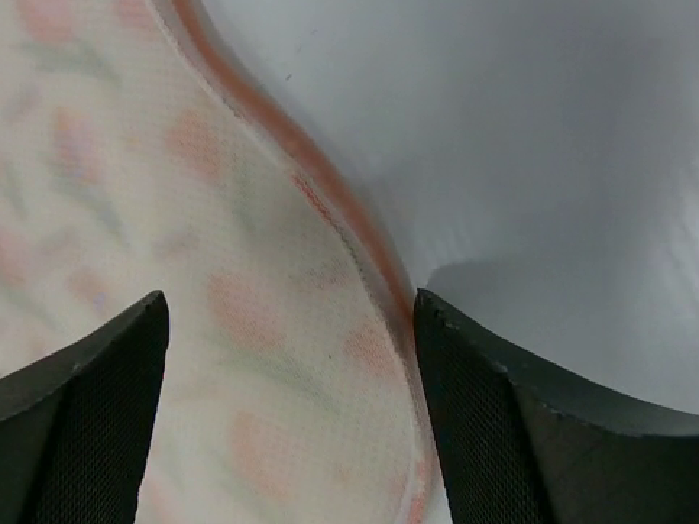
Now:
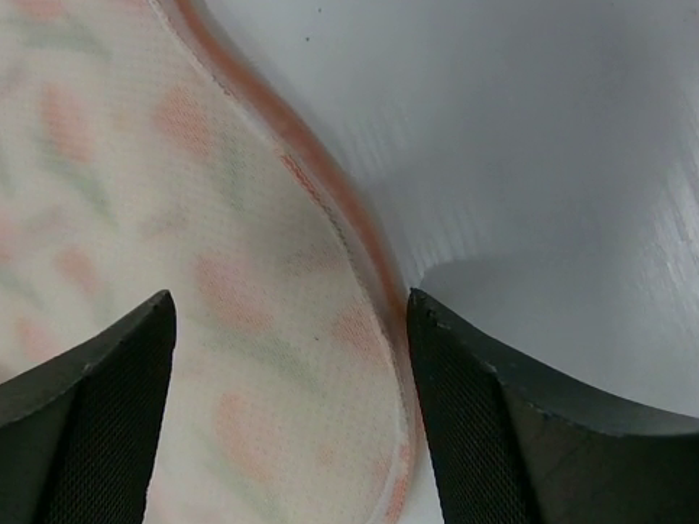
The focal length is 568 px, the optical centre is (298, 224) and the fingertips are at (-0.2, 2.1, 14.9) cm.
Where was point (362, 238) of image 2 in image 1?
[373, 255]
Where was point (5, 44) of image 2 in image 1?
[17, 69]
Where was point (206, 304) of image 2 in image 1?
[219, 324]
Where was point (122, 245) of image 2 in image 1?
[134, 265]
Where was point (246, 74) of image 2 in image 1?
[256, 96]
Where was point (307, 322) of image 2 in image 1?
[320, 339]
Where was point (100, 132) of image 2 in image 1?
[112, 154]
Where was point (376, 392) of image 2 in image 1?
[390, 409]
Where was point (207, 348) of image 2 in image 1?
[221, 367]
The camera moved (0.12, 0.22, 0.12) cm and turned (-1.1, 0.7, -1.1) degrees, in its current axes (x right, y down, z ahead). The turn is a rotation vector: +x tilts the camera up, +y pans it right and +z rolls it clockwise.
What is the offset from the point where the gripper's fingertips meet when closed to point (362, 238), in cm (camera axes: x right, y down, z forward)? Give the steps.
Same point in image 1: (373, 255)
Lens distortion: small
Corrected for the turn = (373, 255) rotated by (1.1, -0.7, 1.1) degrees = (365, 245)
Parallax in y = 245 - 238 = 7 px, too small to triangulate
Depth ~ 15.2 cm
Right of the camera = (x - centre x) * depth / focal length = (362 - 298) * 15.2 / 568 = 1.7 cm
Down from the camera = (y - centre y) * depth / focal length = (238 - 224) * 15.2 / 568 = 0.4 cm
Offset = (right, down, depth) - fingertips = (1.7, 0.4, 15.2) - (-0.2, 2.1, 14.9) = (1.9, -1.7, 0.3) cm
Between the fingers? maybe
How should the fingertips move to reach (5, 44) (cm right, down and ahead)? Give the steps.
Same point in image 1: (17, 69)
Lens distortion: small
Corrected for the turn = (17, 69) rotated by (1.1, -0.7, 1.1) degrees = (10, 51)
Parallax in y = 51 - 44 = 7 px, too small to triangulate
Depth ~ 19.7 cm
Right of the camera = (x - centre x) * depth / focal length = (5 - 298) * 19.7 / 568 = -10.2 cm
Down from the camera = (y - centre y) * depth / focal length = (44 - 224) * 19.7 / 568 = -6.2 cm
Offset = (right, down, depth) - fingertips = (-10.2, -6.2, 19.7) - (-0.2, 2.1, 14.9) = (-10.0, -8.3, 4.8) cm
Between the fingers? no
